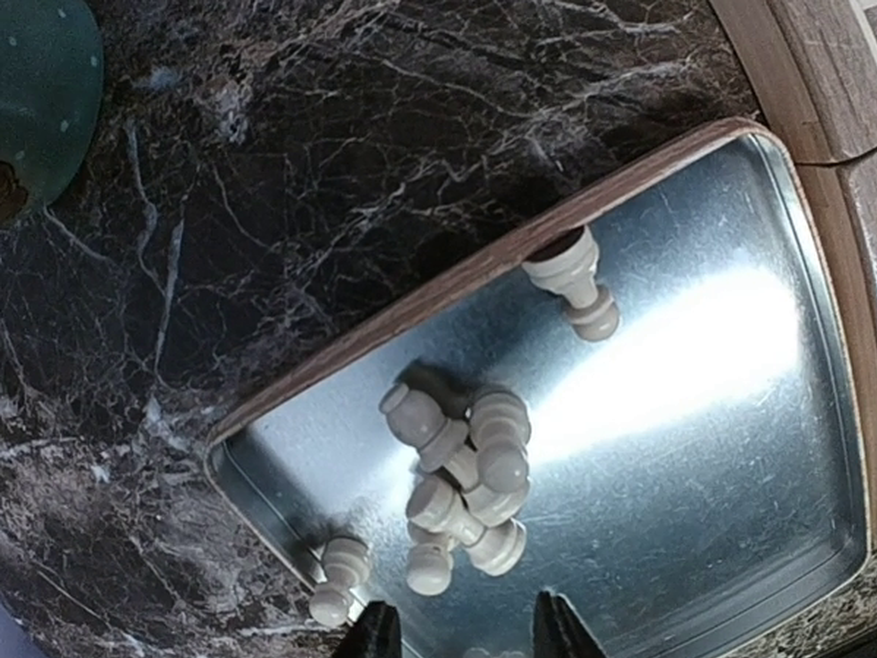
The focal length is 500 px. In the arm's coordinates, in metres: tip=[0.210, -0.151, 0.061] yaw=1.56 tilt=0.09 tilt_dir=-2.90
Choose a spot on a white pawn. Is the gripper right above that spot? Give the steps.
White pawn: at (346, 560)
Spot straight below the gripper: (469, 523)
Error right in the image ≈ -0.038 m
Error up in the image ≈ -0.023 m
Image right, in the arm's axes = (cos(yaw), sin(yaw)) = (cos(1.56), sin(1.56)) = (0.011, 1.000)
Image up, in the arm's axes = (-sin(yaw), cos(yaw)) = (-1.000, 0.011)
Move = error right * image right + error up * image up = -0.038 * (0.011, 1.000) + (-0.023) * (-1.000, 0.011) = (0.023, -0.038) m
Goal = tip + move = (0.210, -0.151) + (0.023, -0.038) = (0.233, -0.189) m
Length of the move = sqrt(0.023^2 + (-0.038)^2) = 0.044 m
Lined up (within 0.02 m)? 0.044 >= 0.02, so no
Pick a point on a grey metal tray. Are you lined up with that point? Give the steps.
Grey metal tray: at (694, 512)
Spot straight below the gripper: (469, 523)
Error right in the image ≈ 0.070 m
Error up in the image ≈ -0.012 m, after correcting for the viewing angle (in raw pixels, the point is above the landing spot)
Image right, in the arm's axes = (cos(yaw), sin(yaw)) = (cos(1.56), sin(1.56)) = (0.011, 1.000)
Image up, in the arm's axes = (-sin(yaw), cos(yaw)) = (-1.000, 0.011)
Move = error right * image right + error up * image up = 0.070 * (0.011, 1.000) + (-0.012) * (-1.000, 0.011) = (0.013, 0.070) m
Goal = tip + move = (0.210, -0.151) + (0.013, 0.070) = (0.223, -0.081) m
Length of the move = sqrt(0.013^2 + 0.070^2) = 0.071 m
Lined up (within 0.02 m)? 0.071 >= 0.02, so no
